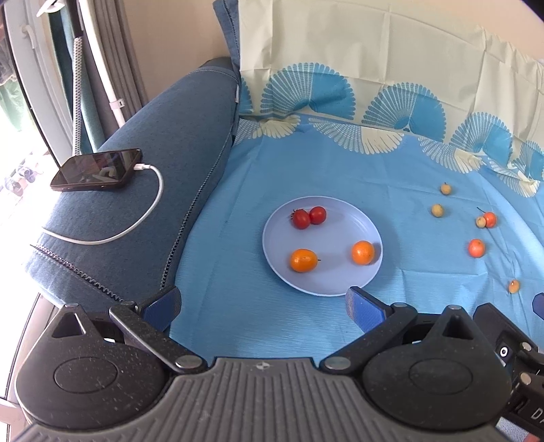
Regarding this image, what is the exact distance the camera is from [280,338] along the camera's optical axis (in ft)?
1.046

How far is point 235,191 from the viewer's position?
48.5cm

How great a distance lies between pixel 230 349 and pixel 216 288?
9.4 centimetres

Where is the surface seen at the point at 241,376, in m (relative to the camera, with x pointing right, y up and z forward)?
(-0.006, -0.037, 0.055)

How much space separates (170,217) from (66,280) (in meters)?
0.186

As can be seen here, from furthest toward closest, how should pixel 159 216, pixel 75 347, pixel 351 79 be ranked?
pixel 351 79, pixel 159 216, pixel 75 347

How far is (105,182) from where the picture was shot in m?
0.280

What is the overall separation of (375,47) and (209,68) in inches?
18.30

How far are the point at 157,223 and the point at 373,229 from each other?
0.344 meters

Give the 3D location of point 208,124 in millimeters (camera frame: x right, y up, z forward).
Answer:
(-117, 213, 482)

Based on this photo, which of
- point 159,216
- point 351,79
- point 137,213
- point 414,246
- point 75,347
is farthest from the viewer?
point 351,79

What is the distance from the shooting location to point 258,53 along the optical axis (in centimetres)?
54.5

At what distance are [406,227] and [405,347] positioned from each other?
0.438 m

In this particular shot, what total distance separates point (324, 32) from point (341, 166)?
14.29 inches

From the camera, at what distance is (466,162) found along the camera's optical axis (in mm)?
541

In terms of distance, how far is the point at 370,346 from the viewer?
0.066m

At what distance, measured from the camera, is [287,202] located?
1.454ft

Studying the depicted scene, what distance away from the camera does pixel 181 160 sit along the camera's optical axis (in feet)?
1.292

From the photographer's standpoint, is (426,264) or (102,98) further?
(102,98)

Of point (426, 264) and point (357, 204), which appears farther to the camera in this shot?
point (357, 204)

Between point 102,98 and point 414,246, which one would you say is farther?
point 102,98

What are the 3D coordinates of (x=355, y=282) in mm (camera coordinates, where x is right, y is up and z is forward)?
(136, -82, 361)

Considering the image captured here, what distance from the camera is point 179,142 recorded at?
0.400 metres
